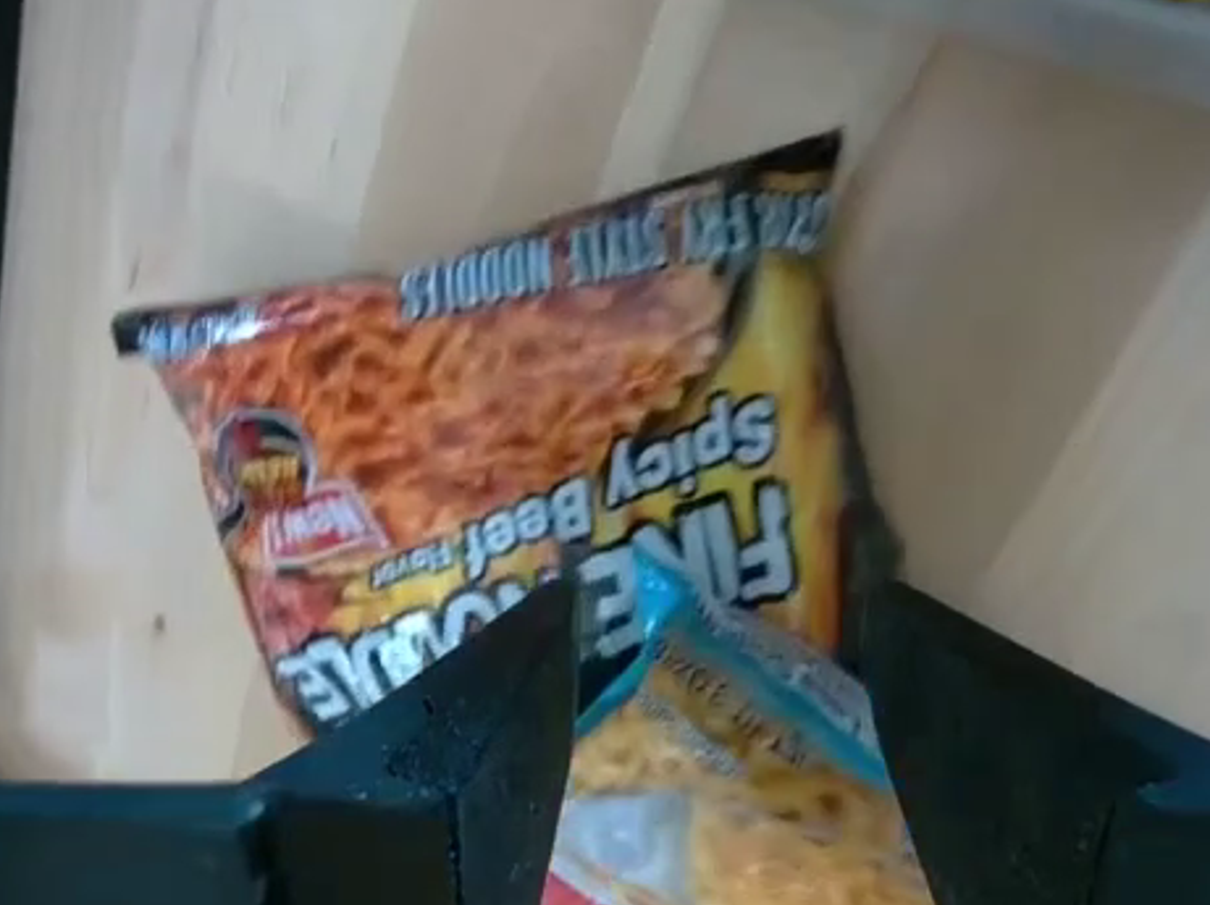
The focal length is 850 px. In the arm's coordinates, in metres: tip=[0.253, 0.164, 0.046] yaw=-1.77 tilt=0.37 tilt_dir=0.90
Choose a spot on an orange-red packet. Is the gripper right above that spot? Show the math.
Orange-red packet: pixel (502, 431)
Spot straight below the gripper: (758, 556)
Gap right in the image: about -0.043 m
Gap up in the image: about 0.018 m
Image right, in the arm's axes = (cos(yaw), sin(yaw)) = (cos(-1.77), sin(-1.77)) = (-0.198, -0.980)
Image up, in the arm's axes = (-sin(yaw), cos(yaw)) = (0.980, -0.198)
Move = gap right * image right + gap up * image up = -0.043 * (-0.198, -0.980) + 0.018 * (0.980, -0.198) = (0.026, 0.039) m
Target = tip + move = (0.253, 0.164) + (0.026, 0.039) = (0.279, 0.203) m
Distance to move = sqrt(0.026^2 + 0.039^2) = 0.047 m
Lined up (within 0.02 m)? 0.047 >= 0.02, so no
